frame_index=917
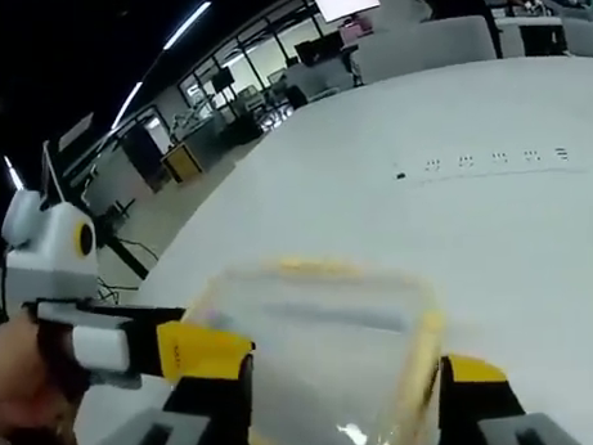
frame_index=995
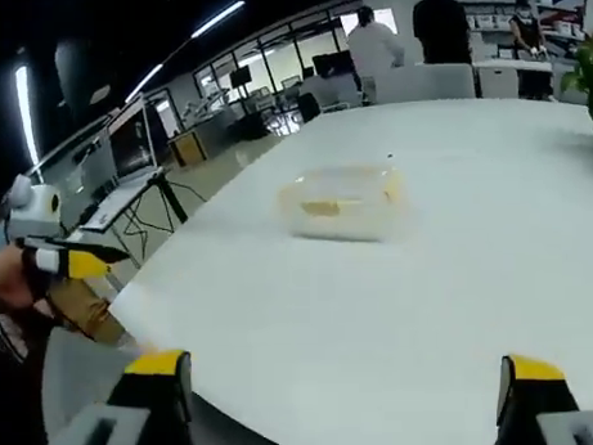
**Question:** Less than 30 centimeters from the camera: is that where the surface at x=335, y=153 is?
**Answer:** no

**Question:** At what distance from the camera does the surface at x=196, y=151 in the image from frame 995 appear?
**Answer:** 445.8 centimeters, roughly.

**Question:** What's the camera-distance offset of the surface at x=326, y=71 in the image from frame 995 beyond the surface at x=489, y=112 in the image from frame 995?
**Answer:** Around 177.5 centimeters, I think.

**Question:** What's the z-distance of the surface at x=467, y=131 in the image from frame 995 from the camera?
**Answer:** 58.2 centimeters from the camera.

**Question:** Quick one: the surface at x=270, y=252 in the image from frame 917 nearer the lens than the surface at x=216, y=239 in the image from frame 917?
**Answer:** yes

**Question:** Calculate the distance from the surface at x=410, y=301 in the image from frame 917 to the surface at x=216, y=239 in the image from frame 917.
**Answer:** Best guess: 35.5 centimeters.

